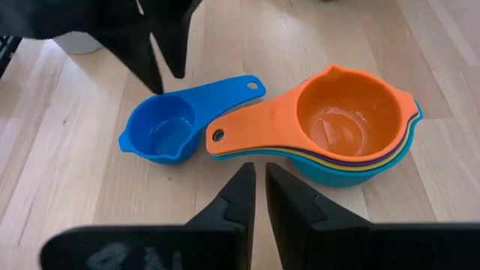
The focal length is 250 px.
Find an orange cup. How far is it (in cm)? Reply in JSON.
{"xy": [339, 117], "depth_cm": 19.0}
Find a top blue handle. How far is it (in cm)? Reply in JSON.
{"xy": [212, 97], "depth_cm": 20.2}
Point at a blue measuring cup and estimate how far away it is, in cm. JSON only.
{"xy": [169, 118], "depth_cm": 21.9}
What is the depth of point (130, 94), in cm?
27.6
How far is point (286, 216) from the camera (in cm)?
7.9
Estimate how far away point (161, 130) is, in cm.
21.8
